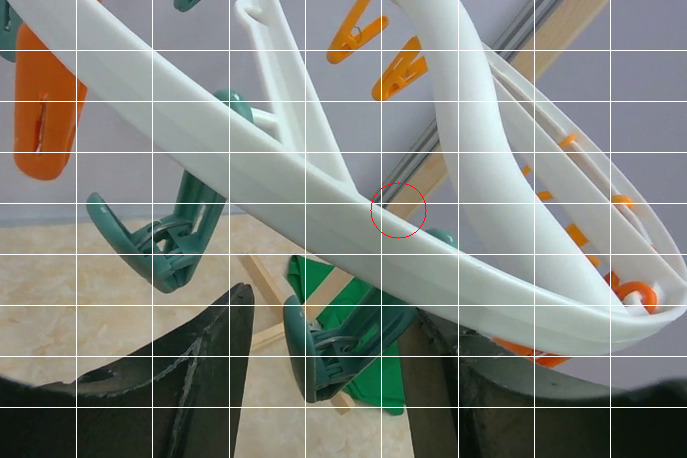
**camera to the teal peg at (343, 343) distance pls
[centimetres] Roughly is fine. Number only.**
11

